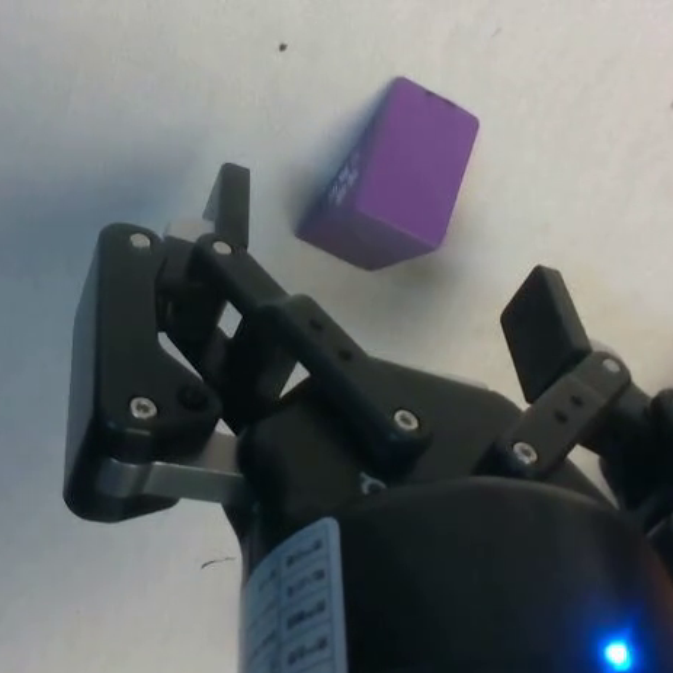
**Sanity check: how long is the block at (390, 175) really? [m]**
Approx. 0.056 meters

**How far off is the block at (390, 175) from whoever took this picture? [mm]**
Approx. 240 millimeters

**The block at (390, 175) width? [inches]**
Approx. 1.4 inches

